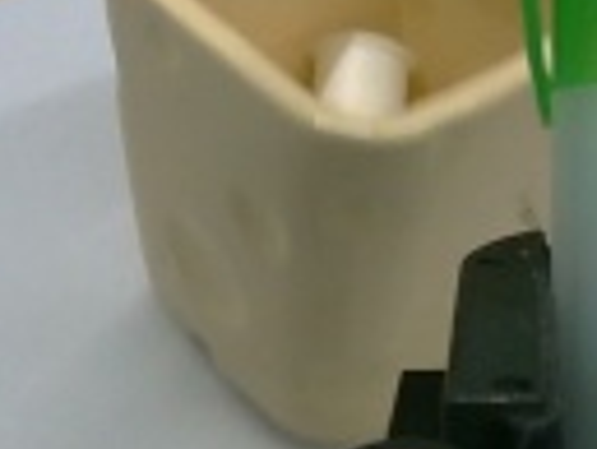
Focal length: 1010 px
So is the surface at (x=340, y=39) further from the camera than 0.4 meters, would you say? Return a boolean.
False

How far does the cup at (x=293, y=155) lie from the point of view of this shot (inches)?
7.0 inches

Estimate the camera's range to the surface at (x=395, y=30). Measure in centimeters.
26.0 centimeters

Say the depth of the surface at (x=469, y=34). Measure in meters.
0.240 meters

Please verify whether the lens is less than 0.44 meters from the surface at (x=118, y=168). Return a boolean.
True

